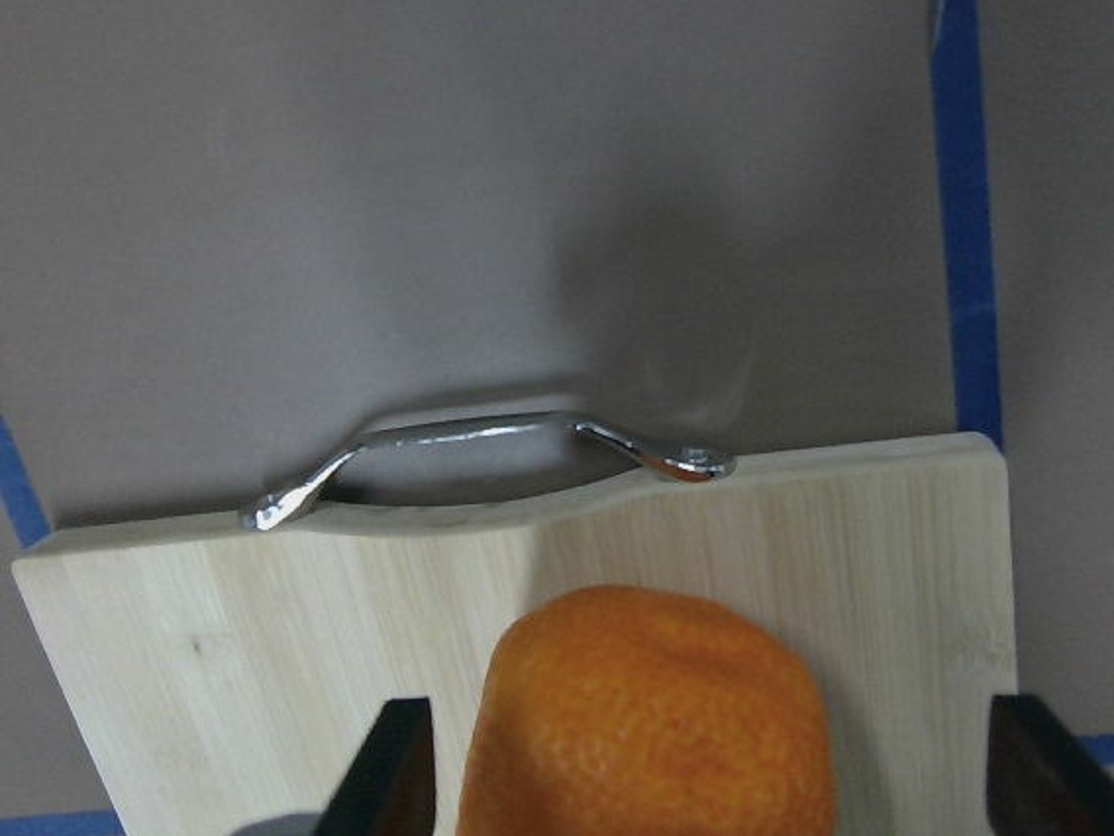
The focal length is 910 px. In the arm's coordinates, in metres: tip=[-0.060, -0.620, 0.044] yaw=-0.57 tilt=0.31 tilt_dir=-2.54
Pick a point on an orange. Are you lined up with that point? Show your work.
Orange: at (652, 729)
Spot straight below the gripper: (703, 719)
Gap right in the picture ≈ -0.008 m
Gap up in the picture ≈ 0.008 m
Picture right, in the arm's axes = (cos(yaw), sin(yaw)) = (cos(-0.57), sin(-0.57)) = (0.842, -0.540)
Picture up, in the arm's axes = (-sin(yaw), cos(yaw)) = (0.540, 0.842)
Move = gap right · picture right + gap up · picture up = -0.008 · (0.842, -0.540) + 0.008 · (0.540, 0.842) = (-0.002, 0.011) m
New position = tip + move = (-0.060, -0.620) + (-0.002, 0.011) = (-0.062, -0.609) m
Length of the move = √((-0.002)² + 0.011²) = 0.011 m
Lined up (within 0.02 m)? 0.011 < 0.02, so yes
